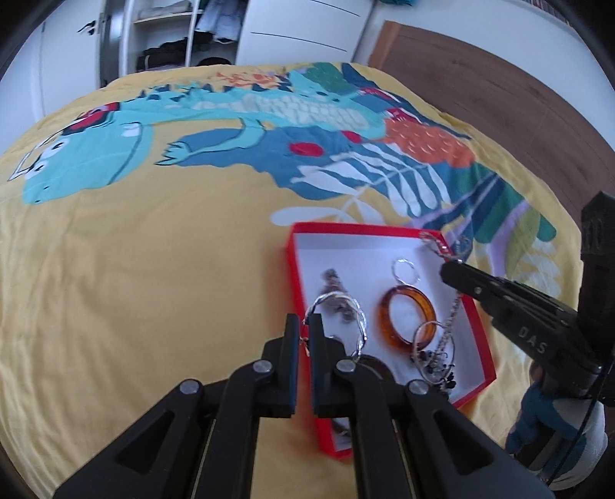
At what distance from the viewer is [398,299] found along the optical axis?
9.55 inches

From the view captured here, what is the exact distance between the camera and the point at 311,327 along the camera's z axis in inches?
4.16

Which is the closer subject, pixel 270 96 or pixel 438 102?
pixel 270 96

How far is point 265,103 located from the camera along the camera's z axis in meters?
0.48

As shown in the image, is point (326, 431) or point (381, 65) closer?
point (326, 431)

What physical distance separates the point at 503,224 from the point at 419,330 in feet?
1.07

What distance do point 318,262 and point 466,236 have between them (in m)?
0.27

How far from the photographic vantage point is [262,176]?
298 mm

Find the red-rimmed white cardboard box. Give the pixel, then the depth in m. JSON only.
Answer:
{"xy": [388, 230], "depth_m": 0.255}

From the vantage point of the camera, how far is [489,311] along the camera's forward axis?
10.5 cm

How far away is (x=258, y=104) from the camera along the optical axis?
0.47 m

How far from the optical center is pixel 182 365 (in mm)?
156

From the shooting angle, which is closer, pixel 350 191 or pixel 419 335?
pixel 419 335

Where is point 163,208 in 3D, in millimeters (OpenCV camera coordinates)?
(-164, -59, 235)

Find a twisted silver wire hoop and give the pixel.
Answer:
[338, 319]

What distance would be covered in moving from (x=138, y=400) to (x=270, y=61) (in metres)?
1.53

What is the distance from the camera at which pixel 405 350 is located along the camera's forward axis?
0.21 meters

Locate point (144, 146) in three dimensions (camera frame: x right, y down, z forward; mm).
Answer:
(-271, -189, 298)

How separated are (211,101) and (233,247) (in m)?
0.45
